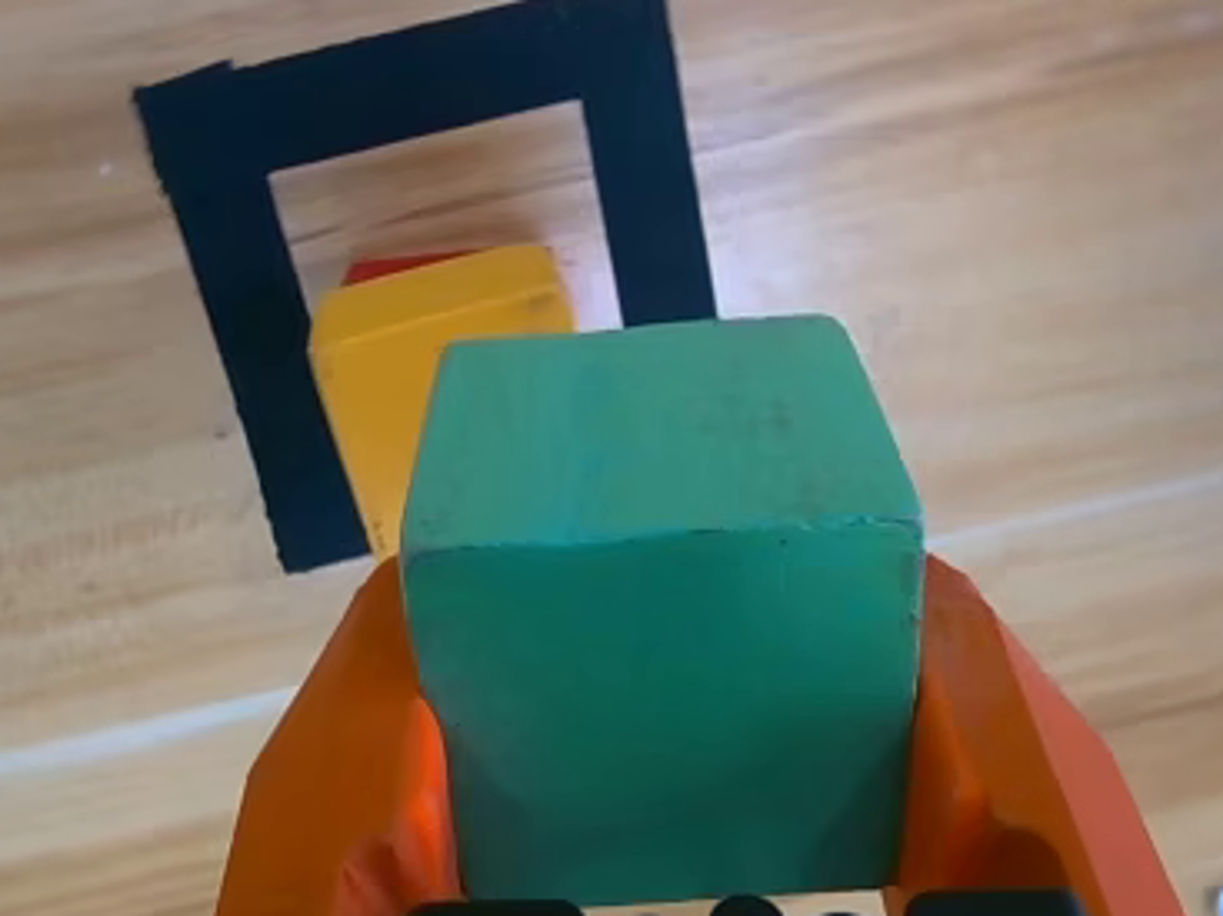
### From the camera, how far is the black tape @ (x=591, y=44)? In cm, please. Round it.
25 cm

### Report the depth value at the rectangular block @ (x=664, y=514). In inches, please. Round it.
4 in

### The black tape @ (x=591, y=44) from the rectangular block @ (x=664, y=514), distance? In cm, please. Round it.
17 cm

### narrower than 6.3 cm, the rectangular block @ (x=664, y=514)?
yes

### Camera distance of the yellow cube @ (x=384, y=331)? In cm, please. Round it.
21 cm

